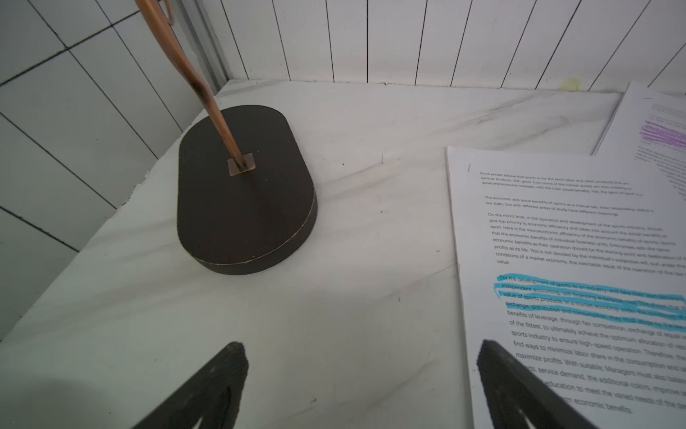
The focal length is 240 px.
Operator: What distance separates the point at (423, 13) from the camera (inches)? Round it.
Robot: Depth: 13 inches.
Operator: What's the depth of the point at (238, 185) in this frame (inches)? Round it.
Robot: That's 9 inches.
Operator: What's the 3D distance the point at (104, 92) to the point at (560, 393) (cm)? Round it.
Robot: About 47 centimeters apart.
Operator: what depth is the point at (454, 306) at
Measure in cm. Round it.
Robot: About 17 centimeters from the camera.
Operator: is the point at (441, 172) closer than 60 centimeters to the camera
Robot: yes
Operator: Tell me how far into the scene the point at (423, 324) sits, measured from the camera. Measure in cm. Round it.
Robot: Close to 17 centimeters.
